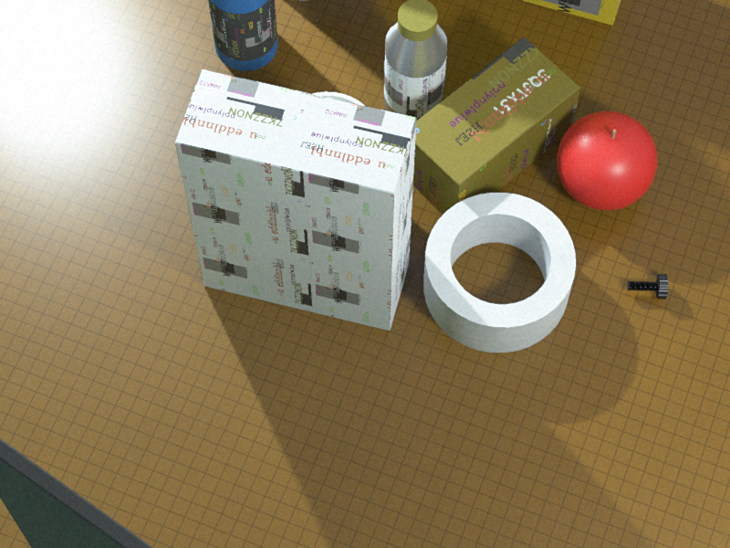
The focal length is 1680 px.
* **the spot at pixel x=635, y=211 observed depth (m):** 1.33
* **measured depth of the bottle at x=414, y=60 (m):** 1.29
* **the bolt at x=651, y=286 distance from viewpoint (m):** 1.29
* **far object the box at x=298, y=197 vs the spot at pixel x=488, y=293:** spot at pixel x=488, y=293
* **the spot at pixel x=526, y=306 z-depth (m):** 1.24
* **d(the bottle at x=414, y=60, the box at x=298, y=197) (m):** 0.21
